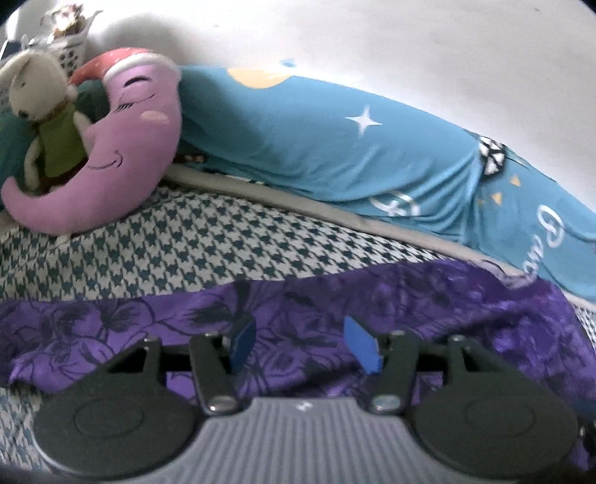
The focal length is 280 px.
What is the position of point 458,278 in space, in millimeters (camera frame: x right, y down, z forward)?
(187, 26, 301)

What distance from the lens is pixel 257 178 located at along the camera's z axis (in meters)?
0.399

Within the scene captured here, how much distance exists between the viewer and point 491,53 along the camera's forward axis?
28.0 cm

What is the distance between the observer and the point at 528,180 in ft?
1.050

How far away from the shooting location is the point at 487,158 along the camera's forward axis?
325mm

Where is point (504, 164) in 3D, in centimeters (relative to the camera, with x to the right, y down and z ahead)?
(30.4, -14.0, 32.3)

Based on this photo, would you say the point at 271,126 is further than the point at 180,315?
Yes

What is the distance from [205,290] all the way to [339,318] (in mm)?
132

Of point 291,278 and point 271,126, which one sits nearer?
point 291,278

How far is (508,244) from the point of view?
0.358 m

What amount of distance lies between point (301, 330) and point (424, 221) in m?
0.256

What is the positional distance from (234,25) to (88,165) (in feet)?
1.139

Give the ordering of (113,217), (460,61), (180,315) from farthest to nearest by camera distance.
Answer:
(460,61)
(113,217)
(180,315)

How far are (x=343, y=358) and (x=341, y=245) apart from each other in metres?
0.165

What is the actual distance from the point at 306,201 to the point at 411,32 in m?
0.330

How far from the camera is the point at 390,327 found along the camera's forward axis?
0.253 metres

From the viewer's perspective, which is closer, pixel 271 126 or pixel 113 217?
pixel 113 217

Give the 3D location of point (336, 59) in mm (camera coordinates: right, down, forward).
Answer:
(53, -323, 369)

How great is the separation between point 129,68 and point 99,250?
0.272m

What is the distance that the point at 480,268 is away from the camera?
1.016ft

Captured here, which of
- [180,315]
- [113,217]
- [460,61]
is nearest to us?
[180,315]

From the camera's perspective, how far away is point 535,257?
0.353 metres

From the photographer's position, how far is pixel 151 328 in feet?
0.706
